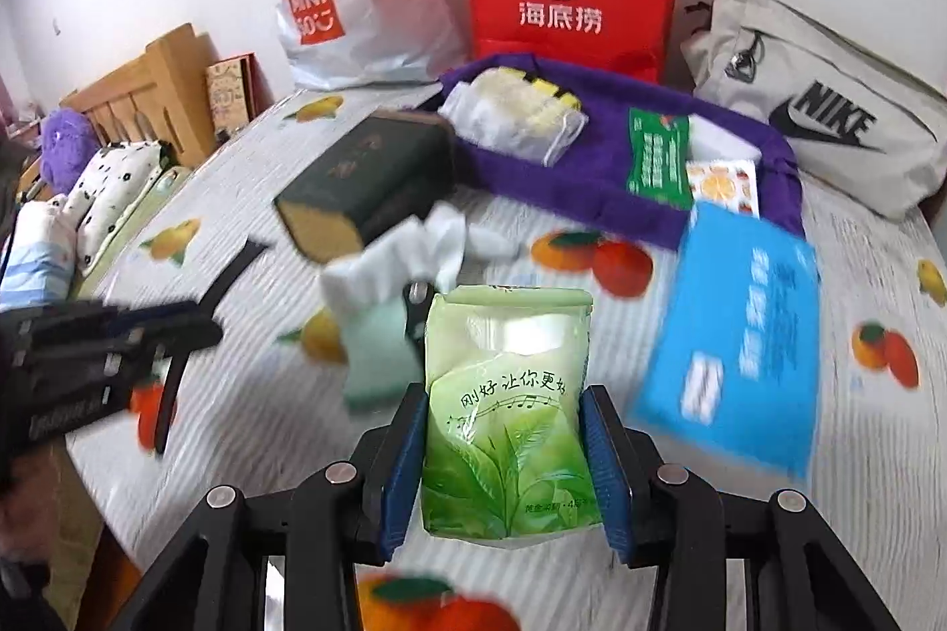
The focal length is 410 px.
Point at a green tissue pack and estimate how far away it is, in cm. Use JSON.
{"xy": [503, 353], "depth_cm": 11.3}
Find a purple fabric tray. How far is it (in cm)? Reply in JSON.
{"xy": [582, 186], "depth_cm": 27.3}
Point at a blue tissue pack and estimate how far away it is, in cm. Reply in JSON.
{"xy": [730, 380], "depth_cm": 15.2}
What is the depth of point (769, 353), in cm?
15.7
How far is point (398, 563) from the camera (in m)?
0.158
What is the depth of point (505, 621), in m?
0.141
